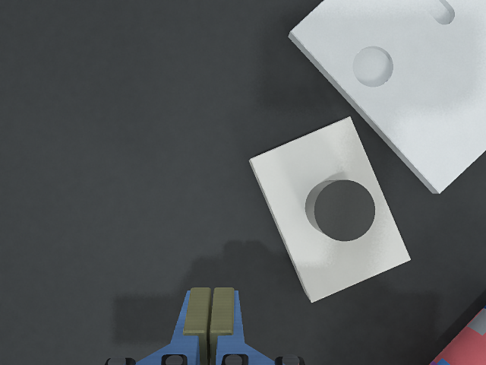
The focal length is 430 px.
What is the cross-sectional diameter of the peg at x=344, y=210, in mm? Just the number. 24
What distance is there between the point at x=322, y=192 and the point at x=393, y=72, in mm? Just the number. 78
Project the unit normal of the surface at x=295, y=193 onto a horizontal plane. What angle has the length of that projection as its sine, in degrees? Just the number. 0
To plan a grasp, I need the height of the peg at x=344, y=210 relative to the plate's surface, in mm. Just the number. 22
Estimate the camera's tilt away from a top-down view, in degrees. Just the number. 1
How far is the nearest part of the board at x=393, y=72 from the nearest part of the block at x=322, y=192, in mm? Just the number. 10
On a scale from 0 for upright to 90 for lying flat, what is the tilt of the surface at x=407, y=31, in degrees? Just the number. 90
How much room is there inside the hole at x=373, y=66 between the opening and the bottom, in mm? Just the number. 3
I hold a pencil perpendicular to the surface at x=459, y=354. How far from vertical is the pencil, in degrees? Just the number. 81
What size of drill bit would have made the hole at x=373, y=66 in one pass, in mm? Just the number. 20
